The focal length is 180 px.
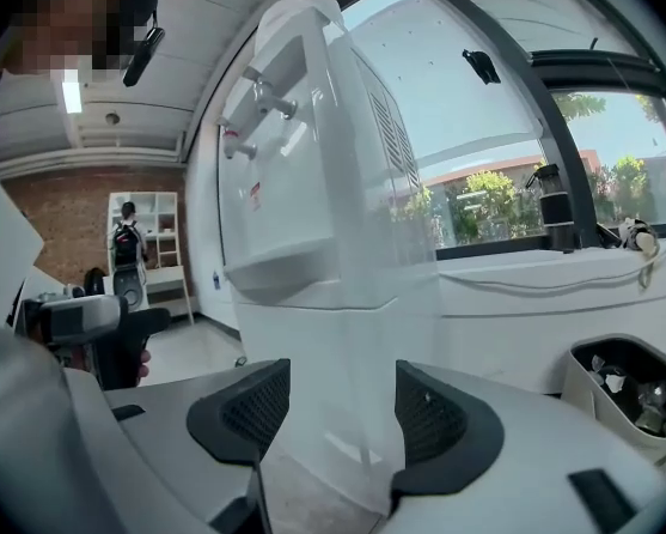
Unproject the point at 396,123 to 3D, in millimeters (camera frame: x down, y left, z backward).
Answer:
(-254, -109, -264)

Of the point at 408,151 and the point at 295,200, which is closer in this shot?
the point at 295,200

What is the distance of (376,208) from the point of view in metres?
0.140

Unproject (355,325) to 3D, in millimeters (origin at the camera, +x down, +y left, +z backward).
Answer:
(44, -17, -131)

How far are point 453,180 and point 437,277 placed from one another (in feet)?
1.660

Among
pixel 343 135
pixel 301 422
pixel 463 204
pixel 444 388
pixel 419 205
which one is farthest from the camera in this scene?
pixel 463 204

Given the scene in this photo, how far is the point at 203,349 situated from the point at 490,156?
6.336 ft

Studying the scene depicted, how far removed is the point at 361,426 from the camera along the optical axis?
139mm

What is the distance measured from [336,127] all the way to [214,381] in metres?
0.186

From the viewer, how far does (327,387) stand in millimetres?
162

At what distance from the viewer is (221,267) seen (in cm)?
188.8

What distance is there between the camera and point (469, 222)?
0.571 meters

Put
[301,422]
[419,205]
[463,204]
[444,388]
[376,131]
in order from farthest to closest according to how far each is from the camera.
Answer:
[463,204] → [419,205] → [301,422] → [376,131] → [444,388]

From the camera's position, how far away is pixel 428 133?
594 millimetres

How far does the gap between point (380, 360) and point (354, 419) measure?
0.082 meters

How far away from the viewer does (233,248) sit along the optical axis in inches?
11.97

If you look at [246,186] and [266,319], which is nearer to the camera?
[266,319]

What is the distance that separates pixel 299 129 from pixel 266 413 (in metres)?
0.268

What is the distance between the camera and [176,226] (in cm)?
217.5

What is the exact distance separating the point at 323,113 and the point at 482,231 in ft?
2.259

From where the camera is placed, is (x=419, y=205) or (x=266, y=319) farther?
(x=419, y=205)

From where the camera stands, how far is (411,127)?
631 millimetres

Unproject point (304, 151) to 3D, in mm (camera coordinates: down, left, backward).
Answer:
(-133, 33, -189)
